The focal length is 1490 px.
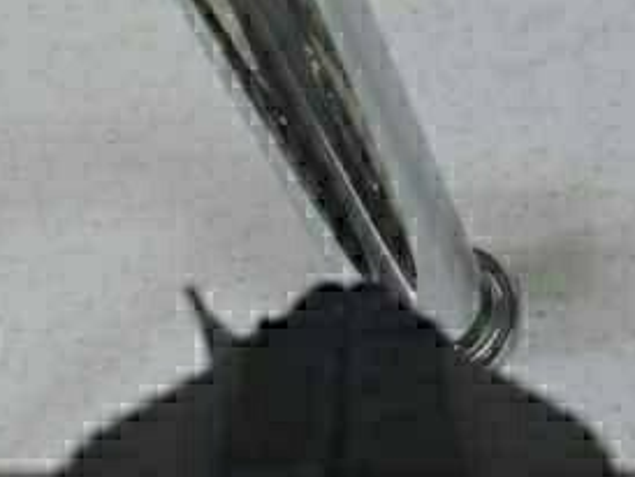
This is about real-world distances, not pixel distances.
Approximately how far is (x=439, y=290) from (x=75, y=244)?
0.15 meters

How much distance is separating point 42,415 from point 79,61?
0.486ft

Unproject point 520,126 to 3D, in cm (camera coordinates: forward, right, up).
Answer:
(48.5, 6.6, 3.7)

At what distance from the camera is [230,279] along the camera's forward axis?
0.48m

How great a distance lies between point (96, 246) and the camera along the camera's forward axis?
51.0 cm

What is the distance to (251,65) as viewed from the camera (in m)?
0.33

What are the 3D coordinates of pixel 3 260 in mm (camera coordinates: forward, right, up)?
(521, -108, -8)

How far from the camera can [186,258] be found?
1.618 feet

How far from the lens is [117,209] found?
51.6cm

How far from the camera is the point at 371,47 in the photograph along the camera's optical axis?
351mm

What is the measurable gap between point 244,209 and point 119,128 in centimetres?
6.9

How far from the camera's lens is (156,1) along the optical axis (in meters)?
0.57

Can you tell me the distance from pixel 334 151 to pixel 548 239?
4.82 inches

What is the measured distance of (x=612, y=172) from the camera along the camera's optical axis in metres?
0.46

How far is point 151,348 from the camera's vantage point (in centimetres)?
47.7

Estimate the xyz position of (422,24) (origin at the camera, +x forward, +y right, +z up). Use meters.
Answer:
(0.521, 0.037, 0.075)
